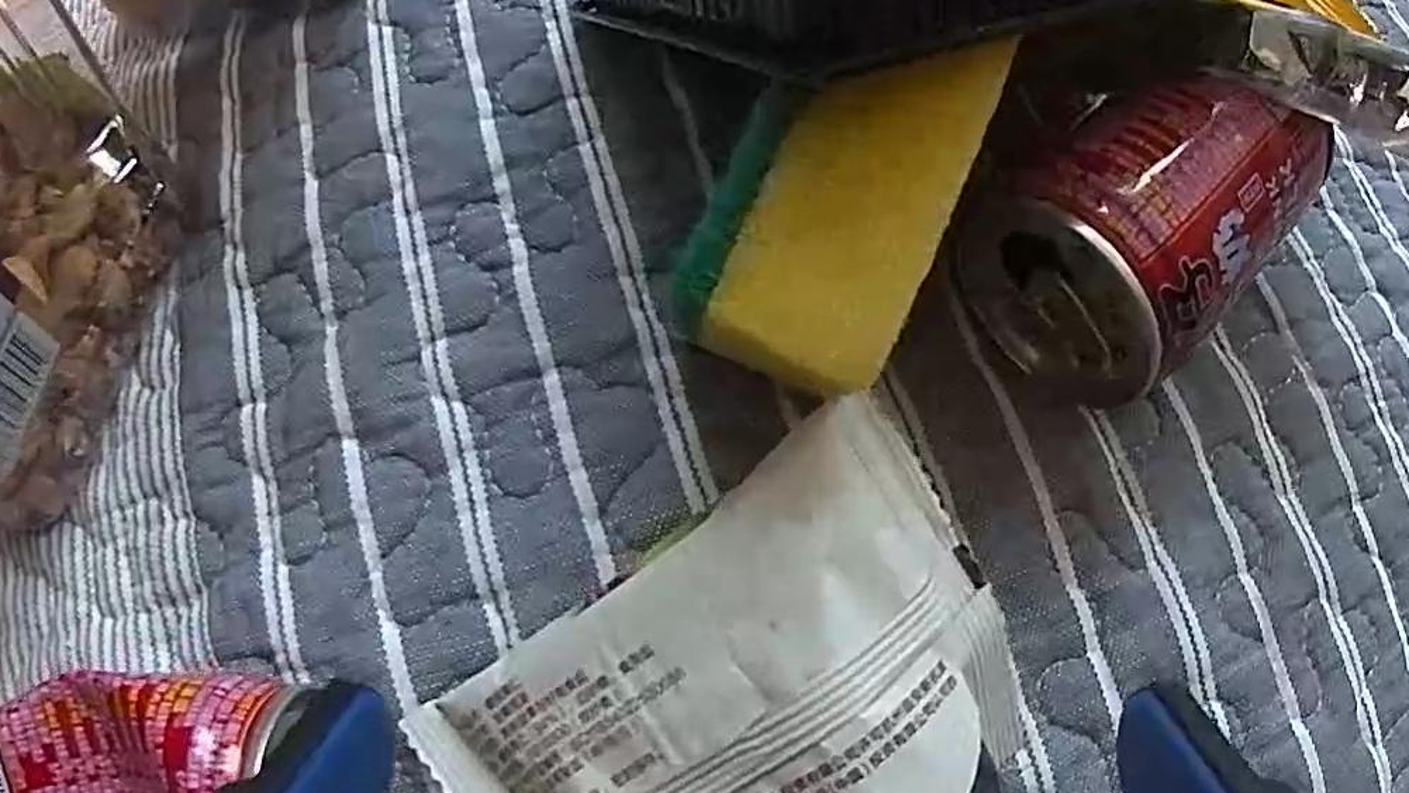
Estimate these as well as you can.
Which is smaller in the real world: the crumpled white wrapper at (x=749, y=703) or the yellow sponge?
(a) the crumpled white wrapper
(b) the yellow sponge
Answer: b
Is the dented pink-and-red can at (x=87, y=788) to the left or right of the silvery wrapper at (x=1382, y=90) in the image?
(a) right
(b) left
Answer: b
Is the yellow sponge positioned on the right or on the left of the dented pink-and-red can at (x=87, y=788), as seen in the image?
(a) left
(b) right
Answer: b
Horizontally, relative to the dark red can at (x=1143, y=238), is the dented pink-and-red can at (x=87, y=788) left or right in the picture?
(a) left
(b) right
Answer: a
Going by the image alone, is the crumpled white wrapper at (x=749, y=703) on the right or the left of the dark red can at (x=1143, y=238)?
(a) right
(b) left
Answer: b
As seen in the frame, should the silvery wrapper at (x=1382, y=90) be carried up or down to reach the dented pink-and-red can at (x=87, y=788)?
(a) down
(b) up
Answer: a
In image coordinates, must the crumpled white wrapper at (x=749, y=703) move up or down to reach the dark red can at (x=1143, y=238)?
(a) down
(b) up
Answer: b
